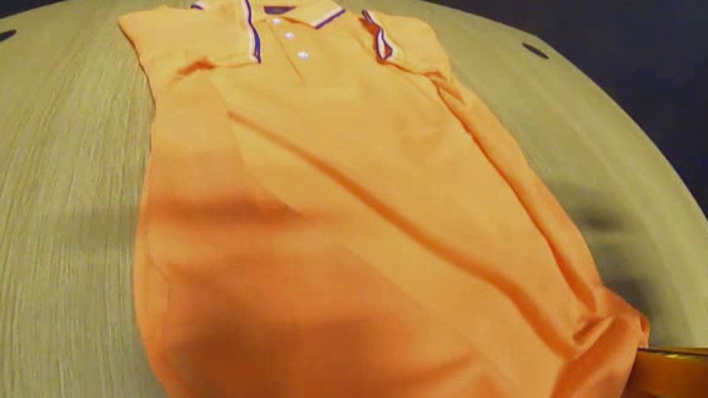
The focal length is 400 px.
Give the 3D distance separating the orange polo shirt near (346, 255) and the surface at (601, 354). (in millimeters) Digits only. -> 168
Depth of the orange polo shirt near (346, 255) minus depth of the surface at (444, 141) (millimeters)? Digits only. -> -95
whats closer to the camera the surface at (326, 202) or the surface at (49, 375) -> surface at (49, 375)
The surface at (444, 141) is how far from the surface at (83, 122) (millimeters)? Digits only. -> 255
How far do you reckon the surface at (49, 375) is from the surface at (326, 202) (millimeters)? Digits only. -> 169
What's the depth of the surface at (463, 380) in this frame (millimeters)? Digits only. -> 152
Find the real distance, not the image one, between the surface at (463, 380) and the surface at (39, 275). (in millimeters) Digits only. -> 213
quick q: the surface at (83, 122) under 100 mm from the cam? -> no
